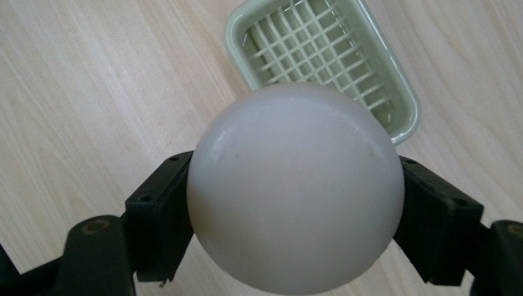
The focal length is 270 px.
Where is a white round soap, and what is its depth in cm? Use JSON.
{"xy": [295, 183], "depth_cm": 7.1}
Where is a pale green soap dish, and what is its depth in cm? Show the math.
Pixel: (299, 40)
Edges: (231, 15), (407, 83)
Size in the image = sqrt((407 - 231)^2 + (83 - 15)^2) = 189 px
Real size ≈ 11.4 cm
Distance from the camera = focal length * real size / size in the image = 270 * 11.4 / 189 = 16.3 cm
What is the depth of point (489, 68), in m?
0.187
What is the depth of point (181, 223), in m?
0.079
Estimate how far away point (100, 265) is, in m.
0.052
